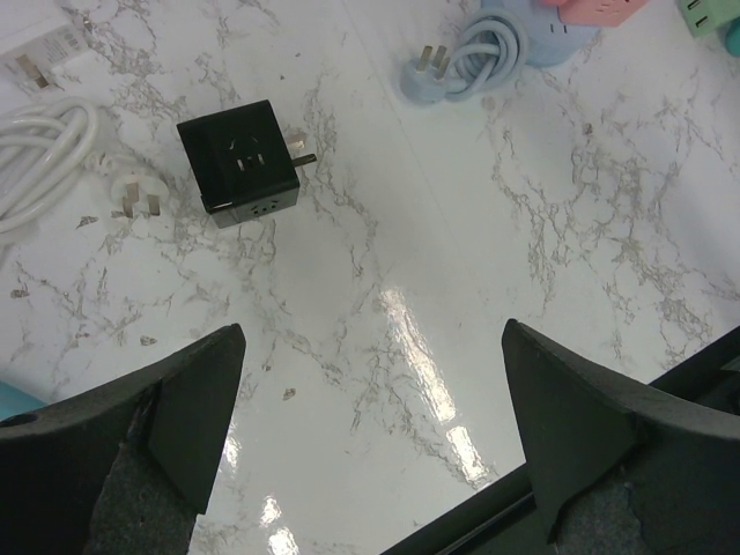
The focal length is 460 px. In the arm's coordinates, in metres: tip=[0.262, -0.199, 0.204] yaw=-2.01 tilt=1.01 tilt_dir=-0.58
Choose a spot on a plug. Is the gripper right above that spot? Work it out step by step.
Plug: at (243, 167)
Spot straight below the gripper: (320, 335)
Error right in the image ≈ -0.053 m
Error up in the image ≈ 0.102 m
Image right, in the arm's axes = (cos(yaw), sin(yaw)) = (cos(-2.01), sin(-2.01)) = (-0.425, -0.905)
Image up, in the arm's axes = (-sin(yaw), cos(yaw)) = (0.905, -0.425)
Move = error right × image right + error up × image up = -0.053 × (-0.425, -0.905) + 0.102 × (0.905, -0.425) = (0.115, 0.005) m
Goal = tip + move = (0.262, -0.199) + (0.115, 0.005) = (0.377, -0.194) m
Distance to move = √(0.115² + 0.005²) = 0.115 m
Lined up (within 0.02 m)? 0.115 ≥ 0.02, so no
